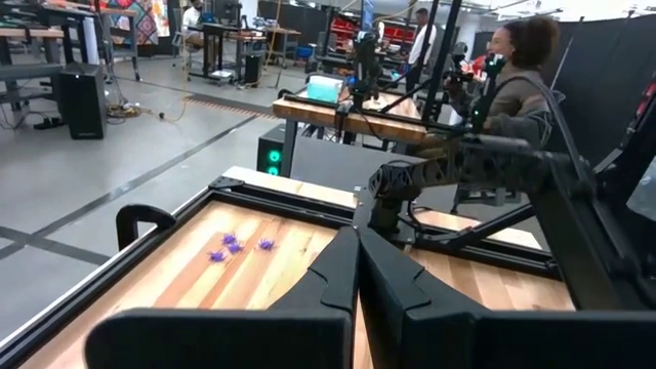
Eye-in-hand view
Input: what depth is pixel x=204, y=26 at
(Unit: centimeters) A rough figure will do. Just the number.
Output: 518
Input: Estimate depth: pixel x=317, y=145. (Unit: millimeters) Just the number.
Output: 1610
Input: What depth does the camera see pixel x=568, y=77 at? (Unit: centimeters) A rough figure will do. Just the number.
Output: 329
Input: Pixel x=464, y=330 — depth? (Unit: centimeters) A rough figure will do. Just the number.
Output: 4
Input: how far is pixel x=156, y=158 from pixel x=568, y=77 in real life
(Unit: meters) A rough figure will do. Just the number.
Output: 4.01
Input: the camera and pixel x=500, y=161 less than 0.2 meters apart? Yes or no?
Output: No.
